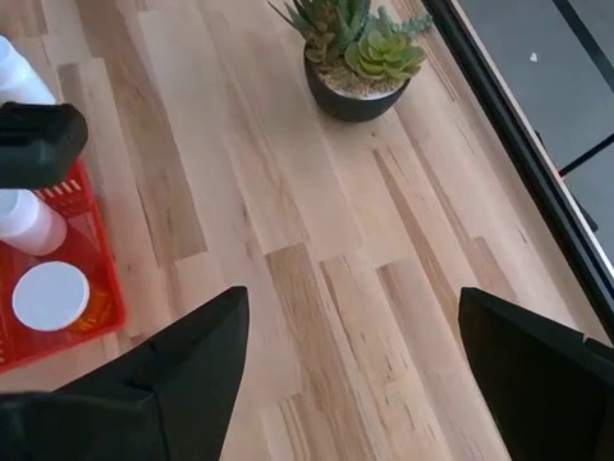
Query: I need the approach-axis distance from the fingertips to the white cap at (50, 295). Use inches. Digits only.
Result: 5.6
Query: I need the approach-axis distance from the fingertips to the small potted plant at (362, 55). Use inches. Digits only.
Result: 11.6
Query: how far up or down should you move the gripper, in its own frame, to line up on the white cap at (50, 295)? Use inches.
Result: 3.1 down
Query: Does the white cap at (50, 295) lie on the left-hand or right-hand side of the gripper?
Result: left
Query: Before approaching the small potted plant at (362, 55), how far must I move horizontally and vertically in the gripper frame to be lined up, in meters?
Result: 0.026 to the right, then 0.072 up
